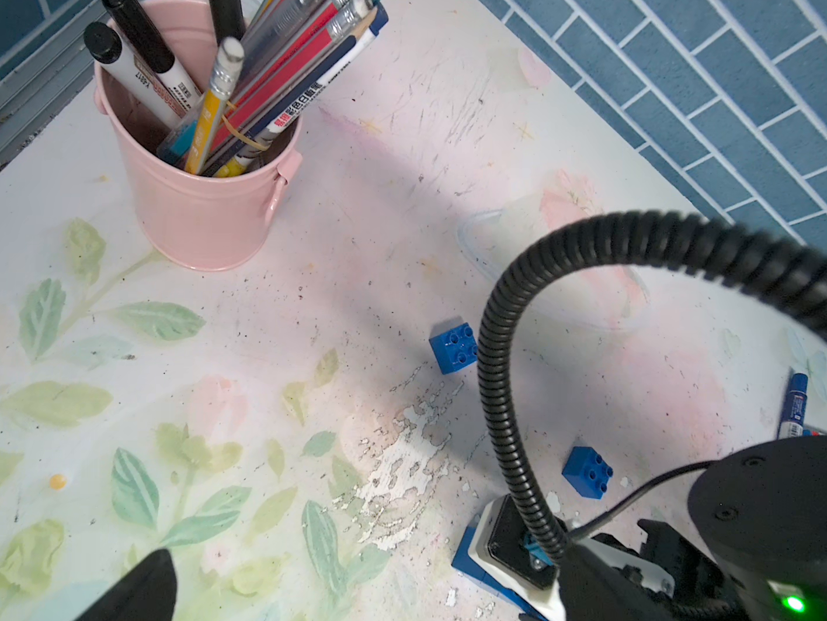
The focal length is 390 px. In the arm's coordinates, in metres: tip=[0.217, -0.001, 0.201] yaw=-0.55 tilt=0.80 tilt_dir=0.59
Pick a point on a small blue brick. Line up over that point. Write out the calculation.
Small blue brick: at (588, 471)
Going straight down, the gripper lands at: (255, 475)
Error right in the picture: about 0.289 m
Error up in the picture: about -0.007 m
Picture right, in the arm's axes = (cos(yaw), sin(yaw)) = (cos(-0.55), sin(-0.55)) = (0.853, -0.523)
Picture up, in the arm's axes = (-sin(yaw), cos(yaw)) = (0.523, 0.853)
Move = error right * picture right + error up * picture up = 0.289 * (0.853, -0.523) + (-0.007) * (0.523, 0.853) = (0.243, -0.157) m
Target = tip + move = (0.217, -0.001) + (0.243, -0.157) = (0.460, -0.158) m
Length of the move = sqrt(0.243^2 + (-0.157)^2) = 0.289 m
Lined up before moving (within 0.02 m)? 0.289 >= 0.02, so no
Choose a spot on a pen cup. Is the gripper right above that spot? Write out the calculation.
Pen cup: at (202, 218)
Going straight down, the gripper lands at: (255, 475)
Error right in the picture: about -0.048 m
Error up in the picture: about 0.135 m
Picture right, in the arm's axes = (cos(yaw), sin(yaw)) = (cos(-0.55), sin(-0.55)) = (0.853, -0.523)
Picture up, in the arm's axes = (-sin(yaw), cos(yaw)) = (0.523, 0.853)
Move = error right * picture right + error up * picture up = -0.048 * (0.853, -0.523) + 0.135 * (0.523, 0.853) = (0.030, 0.140) m
Target = tip + move = (0.217, -0.001) + (0.030, 0.140) = (0.247, 0.139) m
Length of the move = sqrt(0.030^2 + 0.140^2) = 0.143 m
Lined up (within 0.02 m)? 0.143 >= 0.02, so no
